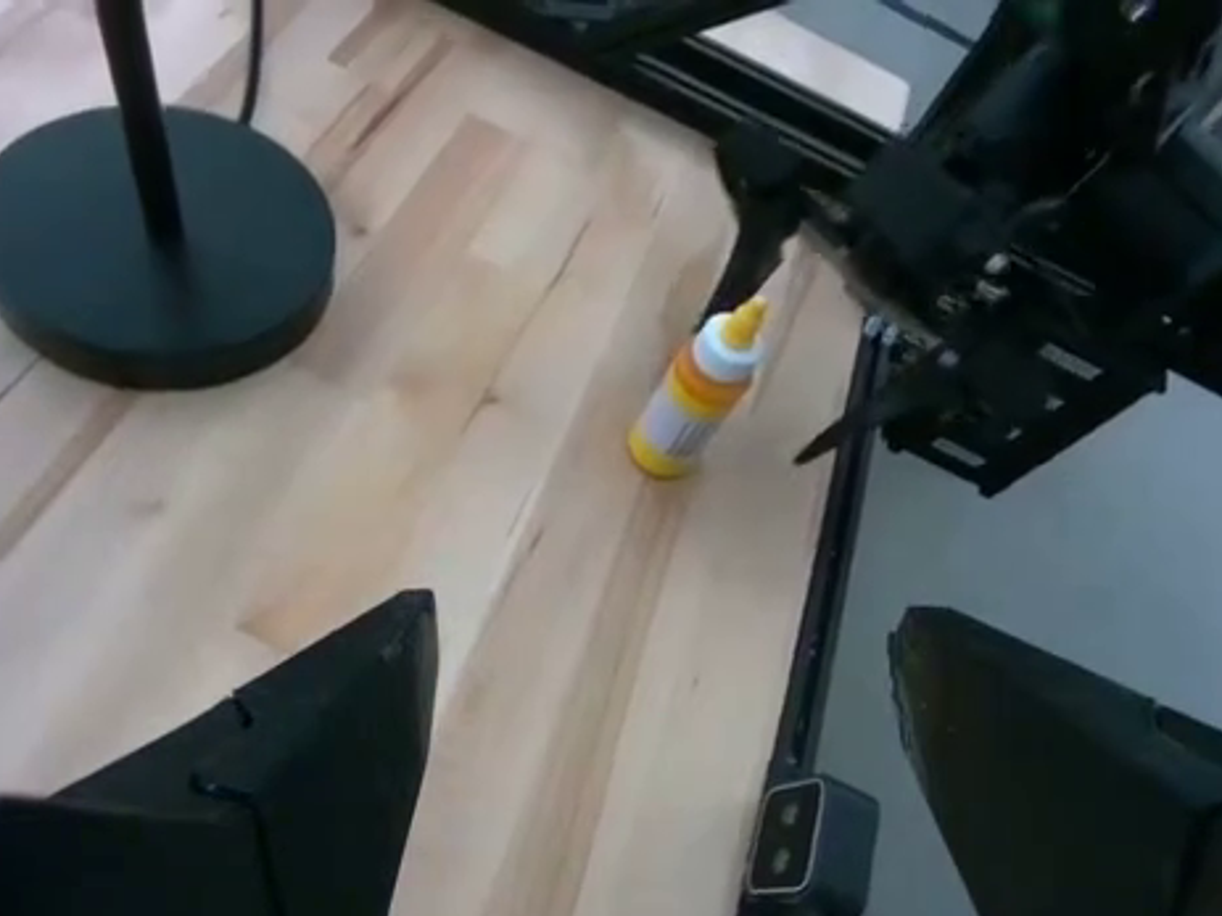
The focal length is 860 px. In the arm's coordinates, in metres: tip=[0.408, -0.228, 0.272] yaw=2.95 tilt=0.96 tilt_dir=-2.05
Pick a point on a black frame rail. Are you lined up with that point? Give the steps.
Black frame rail: pixel (814, 608)
Where the gripper would land if it went straight down: (363, 879)
Gap right in the picture ≈ 0.197 m
Gap up in the picture ≈ 0.129 m
Picture right, in the arm's axes = (cos(yaw), sin(yaw)) = (cos(2.95), sin(2.95)) = (-0.982, 0.190)
Picture up, in the arm's axes = (-sin(yaw), cos(yaw)) = (-0.190, -0.982)
Move = gap right · picture right + gap up · picture up = 0.197 · (-0.982, 0.190) + 0.129 · (-0.190, -0.982) = (-0.218, -0.089) m
Target = tip + move = (0.408, -0.228) + (-0.218, -0.089) = (0.190, -0.317) m
Distance to move = √((-0.218)² + (-0.089)²) = 0.235 m
Lined up (within 0.02 m)? 0.235 ≥ 0.02, so no
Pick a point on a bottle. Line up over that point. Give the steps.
Bottle: pixel (692, 397)
Where the gripper would land if it went straight down: (363, 879)
Gap right in the picture ≈ 0.104 m
Gap up in the picture ≈ 0.190 m
Picture right, in the arm's axes = (cos(yaw), sin(yaw)) = (cos(2.95), sin(2.95)) = (-0.982, 0.190)
Picture up, in the arm's axes = (-sin(yaw), cos(yaw)) = (-0.190, -0.982)
Move = gap right · picture right + gap up · picture up = 0.104 · (-0.982, 0.190) + 0.190 · (-0.190, -0.982) = (-0.138, -0.167) m
Target = tip + move = (0.408, -0.228) + (-0.138, -0.167) = (0.270, -0.395) m
Distance to move = √((-0.138)² + (-0.167)²) = 0.217 m
Lined up already (within 0.02 m)? 0.217 ≥ 0.02, so no
